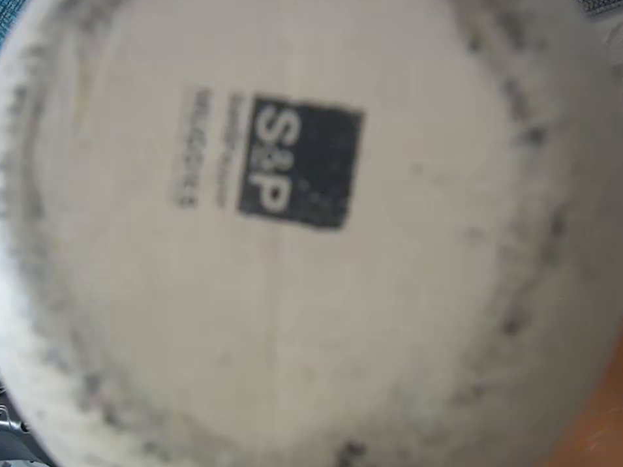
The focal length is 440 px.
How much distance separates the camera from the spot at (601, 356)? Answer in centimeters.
From where the picture was taken, the spot at (601, 356) is about 5.8 cm away.
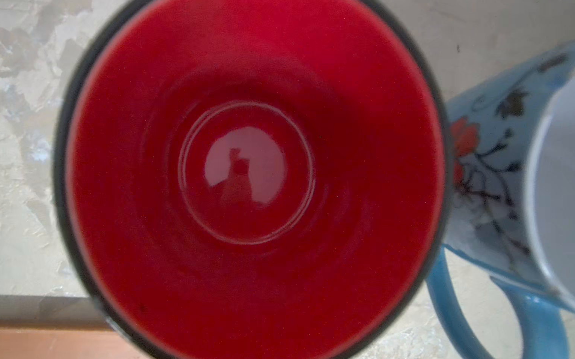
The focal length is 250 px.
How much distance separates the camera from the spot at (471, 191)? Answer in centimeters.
From where the picture was taken, the spot at (471, 191) is about 9.0 cm away.
